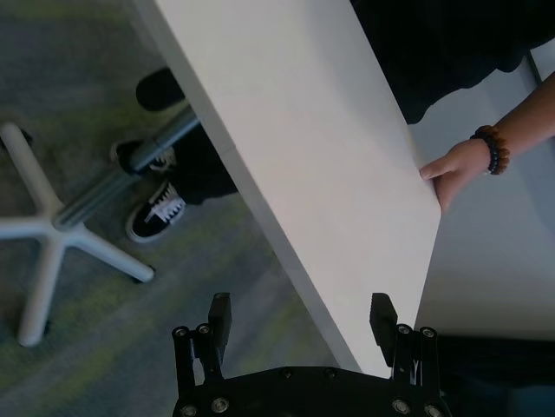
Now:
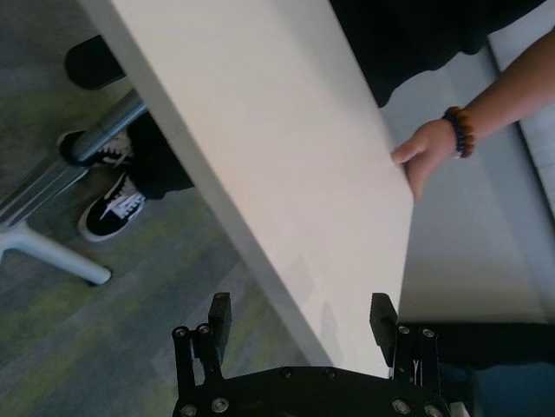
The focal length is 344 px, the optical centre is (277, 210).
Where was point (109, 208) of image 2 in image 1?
[153, 212]
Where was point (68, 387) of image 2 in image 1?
[114, 373]
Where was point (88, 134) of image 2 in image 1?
[144, 146]
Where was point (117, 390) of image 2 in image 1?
[156, 381]
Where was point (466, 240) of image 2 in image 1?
[503, 252]
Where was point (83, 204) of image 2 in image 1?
[130, 208]
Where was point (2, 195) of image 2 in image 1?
[63, 198]
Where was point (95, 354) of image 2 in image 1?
[138, 346]
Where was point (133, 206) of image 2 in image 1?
[175, 211]
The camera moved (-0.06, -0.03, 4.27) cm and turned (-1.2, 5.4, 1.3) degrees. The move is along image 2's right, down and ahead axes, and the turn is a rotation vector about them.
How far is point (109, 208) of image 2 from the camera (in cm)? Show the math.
Match in image 1: (153, 212)
Lens distortion: small
Corrected for the turn = (153, 212) rotated by (1.2, -5.4, -1.3) degrees = (115, 208)
Disparity in x = 115 − 109 = 6 px, too small to triangulate
Estimated depth ≈ 88.9 cm
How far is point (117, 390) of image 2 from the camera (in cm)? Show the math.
Match in image 1: (156, 381)
Lens distortion: small
Corrected for the turn = (156, 381) rotated by (1.2, -5.4, -1.3) degrees = (124, 382)
Disparity in y = 382 − 390 = -8 px, too small to triangulate
Estimated depth ≈ 82.6 cm
